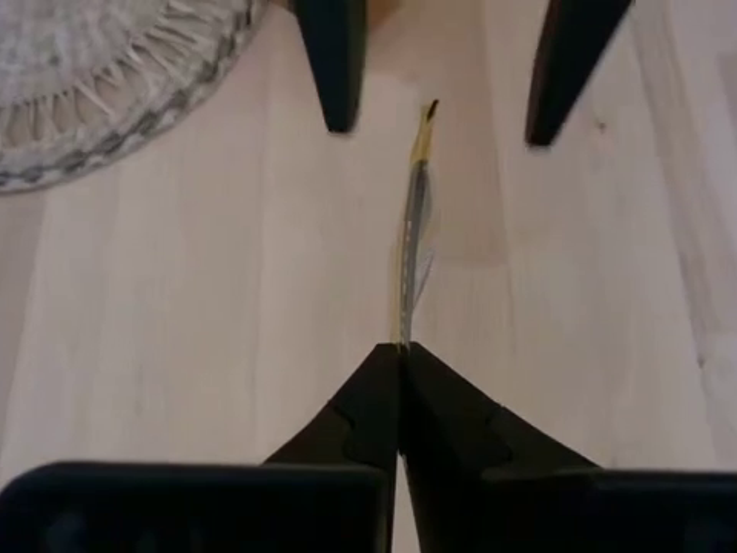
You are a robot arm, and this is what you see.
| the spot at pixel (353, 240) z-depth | 11.5 inches |
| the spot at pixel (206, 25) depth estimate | 13.1 inches |
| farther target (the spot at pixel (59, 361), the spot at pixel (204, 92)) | the spot at pixel (204, 92) |
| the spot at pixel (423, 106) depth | 12.4 inches |
